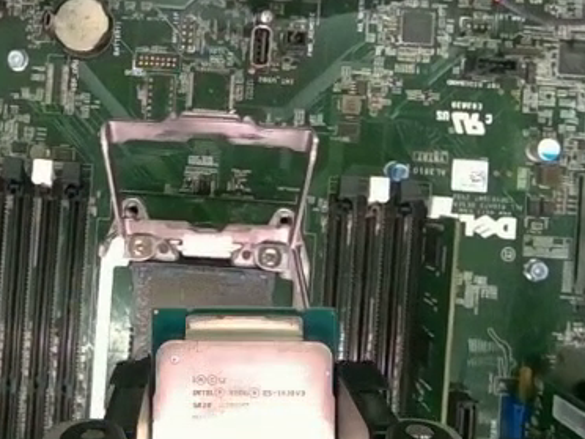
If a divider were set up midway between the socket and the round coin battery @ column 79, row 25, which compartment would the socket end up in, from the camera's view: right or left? right
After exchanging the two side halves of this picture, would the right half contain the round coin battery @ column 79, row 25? yes
